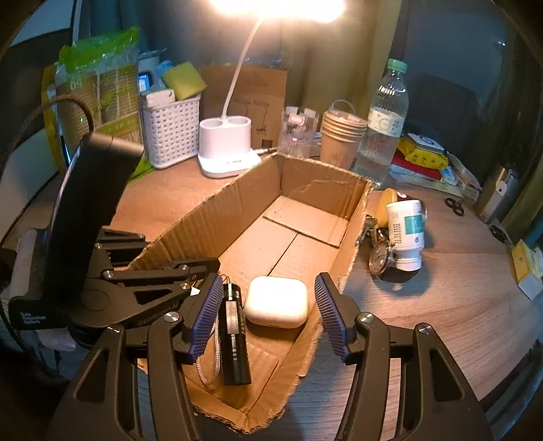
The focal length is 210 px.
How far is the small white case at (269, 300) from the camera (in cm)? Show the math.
Physical size ≈ 5.0 cm
Edges: (245, 298), (307, 305)
Size in the image = √((307 - 245)² + (305 - 298)²) = 62 px
Distance = focal length · physical size / size in the image = 210 · 5.0 / 62 = 16.9 cm
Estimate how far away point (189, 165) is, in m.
0.343
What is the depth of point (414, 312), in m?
0.175
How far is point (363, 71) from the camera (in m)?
0.337
